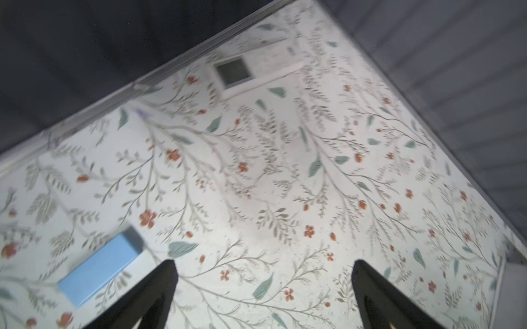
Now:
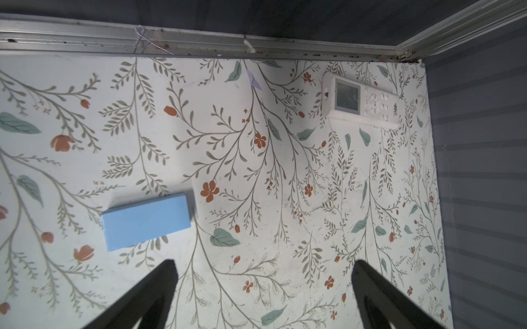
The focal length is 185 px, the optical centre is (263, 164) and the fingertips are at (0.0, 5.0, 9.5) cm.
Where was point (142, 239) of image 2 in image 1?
[100, 284]
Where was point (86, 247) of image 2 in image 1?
[65, 314]
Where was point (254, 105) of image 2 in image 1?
[152, 131]
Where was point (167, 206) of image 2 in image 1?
[108, 249]
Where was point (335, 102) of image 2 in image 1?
[222, 84]
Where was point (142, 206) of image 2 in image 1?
[86, 260]
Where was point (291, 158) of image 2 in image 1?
[211, 151]
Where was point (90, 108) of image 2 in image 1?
[18, 214]
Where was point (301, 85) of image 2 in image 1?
[189, 89]
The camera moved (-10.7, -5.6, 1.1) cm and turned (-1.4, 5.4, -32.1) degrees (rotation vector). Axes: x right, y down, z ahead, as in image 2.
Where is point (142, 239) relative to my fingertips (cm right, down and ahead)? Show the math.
Match in image 1: (100, 284)
Lens distortion: small
Without the rotation = (100, 284) rotated by (1.4, -5.4, 32.1) degrees = (25, 171)
Parallax in x = 25 - 142 = -117 px
Pixels from centre = 25 - 263 = -238 px
Depth = (focal length × move right - pixels from centre × move ahead) / parallax = (185 × (-10.7) - (-238) × 1.1) / (-117) = (-1979.5 - (-261.8)) / (-117) = -1717.7 / (-117) = 14.7 cm
Right of the camera ≈ -9.6 cm
Down from the camera ≈ 5.7 cm
From the fingertips = (right, down, depth) - fingertips = (-9.6, 5.7, 14.7) - (0.0, 5.0, 9.5) = (-9.6, 0.7, 5.2) cm
Would closing now pinch that exact spot? no
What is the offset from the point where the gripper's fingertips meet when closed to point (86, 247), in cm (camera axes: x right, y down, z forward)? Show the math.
Match in image 1: (65, 314)
Lens distortion: small
Without the rotation = (65, 314) rotated by (1.4, -5.4, 32.1) degrees = (-31, 179)
Parallax in x = -31 - 86 = -117 px
Pixels from centre = -31 - 263 = -294 px
Depth = (focal length × move right - pixels from centre × move ahead) / parallax = (185 × (-10.7) - (-294) × 1.1) / (-117) = (-1979.5 - (-323.4)) / (-117) = -1656.1 / (-117) = 14.2 cm
Right of the camera ≈ -13.6 cm
Down from the camera ≈ 6.0 cm
From the fingertips = (right, down, depth) - fingertips = (-13.6, 6.0, 14.2) - (0.0, 5.0, 9.5) = (-13.6, 1.0, 4.7) cm
Would closing now pinch that exact spot? no
